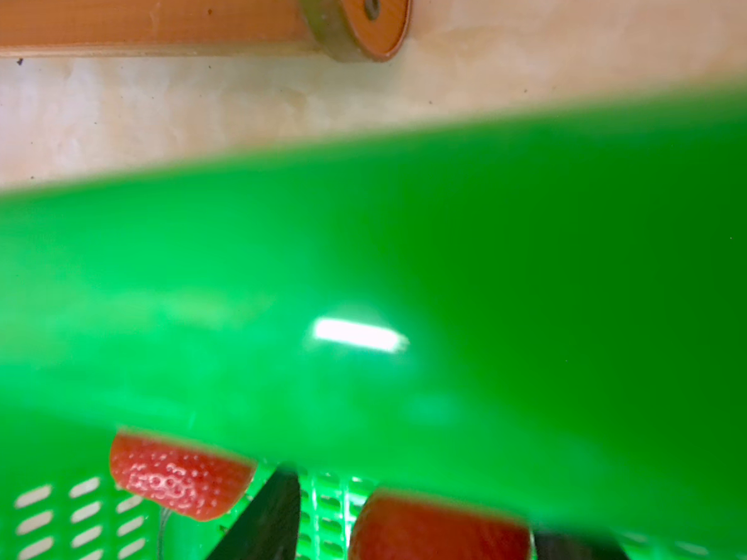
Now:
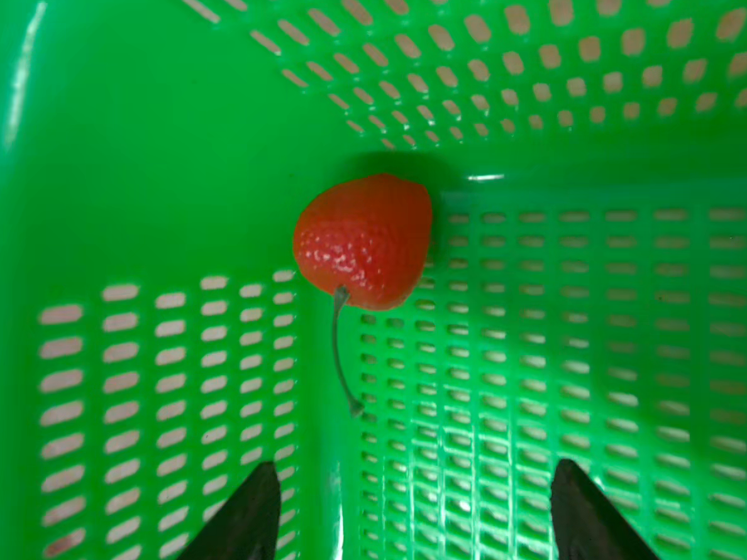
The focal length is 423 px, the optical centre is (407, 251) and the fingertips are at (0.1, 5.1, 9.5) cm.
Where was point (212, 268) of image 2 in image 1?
[33, 483]
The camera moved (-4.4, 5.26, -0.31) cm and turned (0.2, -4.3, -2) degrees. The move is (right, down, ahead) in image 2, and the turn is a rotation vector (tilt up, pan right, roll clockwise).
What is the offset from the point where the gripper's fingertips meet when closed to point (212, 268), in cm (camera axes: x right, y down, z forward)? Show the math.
Match in image 1: (33, 483)
Lens distortion: small
With the camera's turn undone = (33, 483) rotated by (-0.2, 4.3, 2) degrees = (78, 459)
Parallax in y = 459 − 268 = 191 px
Pixels from centre = 459 − 251 = 208 px
Depth = (focal length × move down − pixels from centre × move ahead) ÷ parallax = (423 × 5.26 − 208 × (-0.31)) ÷ 191 = (2224.98 − (-64.48)) ÷ 191 = 2289.46 ÷ 191 = 12.0 cm
Right of the camera = (x − centre x) × depth ÷ focal length = (212 − 407) × 12.0 ÷ 423 = -5.5 cm
Down from the camera = (y − centre y) × depth ÷ focal length = (268 − 251) × 12.0 ÷ 423 = 0.5 cm
Offset = (right, down, depth) − fingertips = (-5.5, 0.5, 12.0) − (0.1, 5.1, 9.5) = (-5.6, -4.6, 2.5) cm
Is that point where the fingertips would close? no
